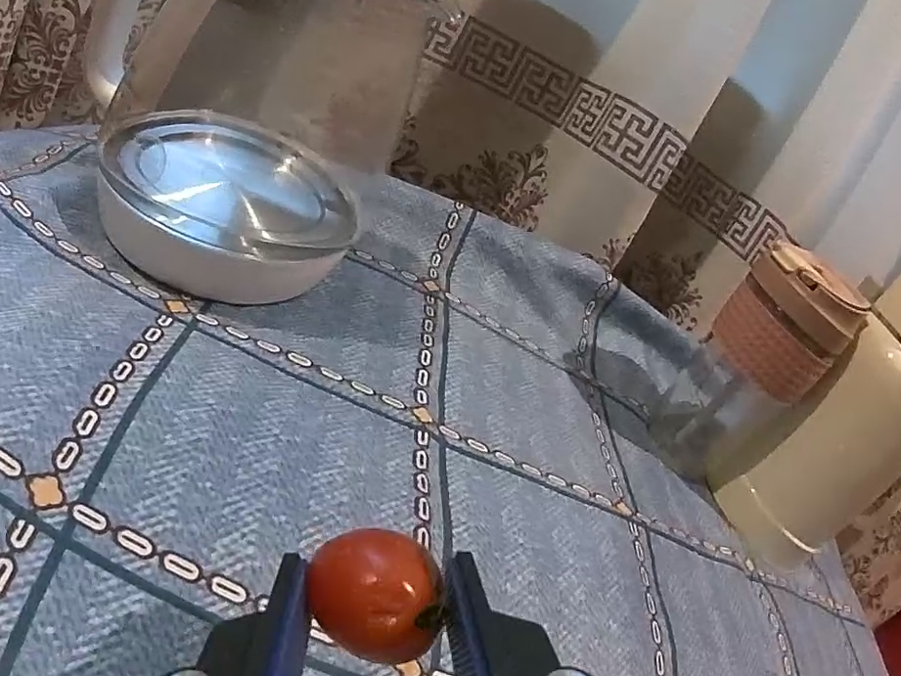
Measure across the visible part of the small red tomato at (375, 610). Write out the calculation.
Real size ≈ 2.7 cm
Endpoints: (375, 528), (375, 660)
Size in the image = 660 - 528 = 132 px
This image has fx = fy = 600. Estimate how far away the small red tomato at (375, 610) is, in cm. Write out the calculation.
Distance = focal length × real size / size in the image = 600 × 2.7 / 132 = 12.3 cm
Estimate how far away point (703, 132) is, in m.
0.431
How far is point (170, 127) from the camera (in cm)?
29.2
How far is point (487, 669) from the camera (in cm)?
8.6
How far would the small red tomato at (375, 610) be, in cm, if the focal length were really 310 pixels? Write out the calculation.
Distance = focal length × real size / size in the image = 310 × 2.7 / 132 = 6.3 cm
